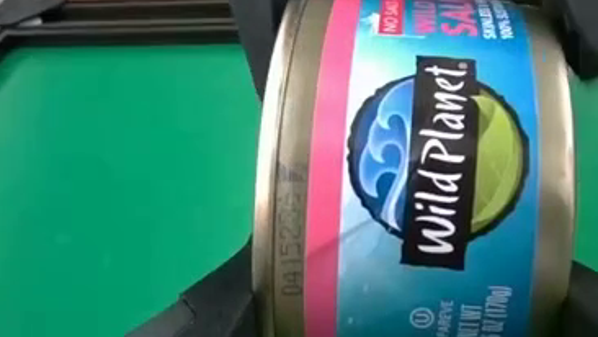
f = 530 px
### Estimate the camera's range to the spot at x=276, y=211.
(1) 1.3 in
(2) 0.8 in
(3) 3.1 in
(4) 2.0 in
3

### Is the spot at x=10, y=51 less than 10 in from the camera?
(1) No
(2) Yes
1

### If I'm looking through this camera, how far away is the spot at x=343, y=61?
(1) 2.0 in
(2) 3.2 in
2

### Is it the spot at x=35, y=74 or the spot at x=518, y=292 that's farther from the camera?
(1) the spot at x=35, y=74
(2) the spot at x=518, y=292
1

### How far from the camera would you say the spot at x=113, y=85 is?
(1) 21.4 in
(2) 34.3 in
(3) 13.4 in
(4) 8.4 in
1

